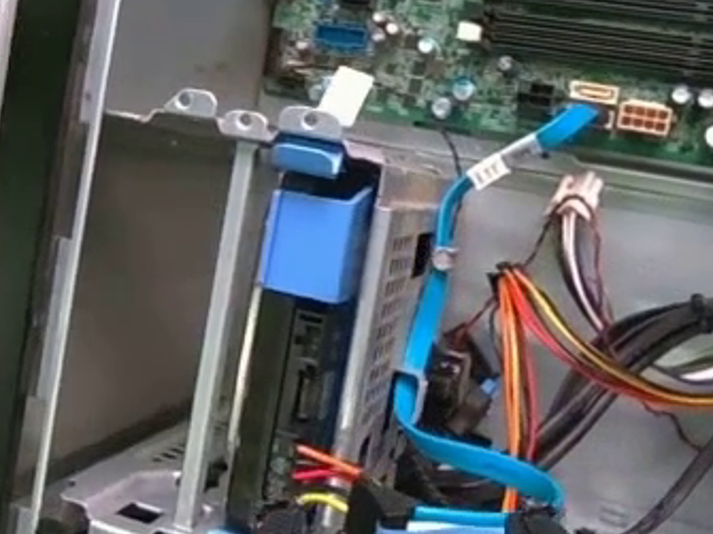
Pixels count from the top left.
Which one's further back, the spot at 611,73 or the spot at 237,122?
Answer:
the spot at 611,73
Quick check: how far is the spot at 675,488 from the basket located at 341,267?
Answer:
no basket visible
Point to the disk, then give the depth in m.
Answer:
296,356, 0.226 m
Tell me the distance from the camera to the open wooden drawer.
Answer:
no open wooden drawer visible
